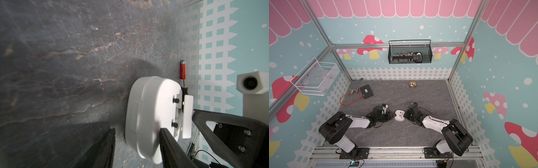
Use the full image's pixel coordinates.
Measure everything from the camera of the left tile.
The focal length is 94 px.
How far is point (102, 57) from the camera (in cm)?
8.9
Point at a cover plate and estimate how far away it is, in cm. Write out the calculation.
Location: (187, 116)
Opposite edges: (186, 138), (188, 95)
Size in the image = √((188 − 186)² + (138 − 95)²) = 43 px
True size ≈ 6.5 cm
Distance from the camera = focal length × true size ÷ size in the image = 94 × 6.5 ÷ 43 = 14.2 cm
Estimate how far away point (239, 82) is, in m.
0.174
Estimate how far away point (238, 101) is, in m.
0.486
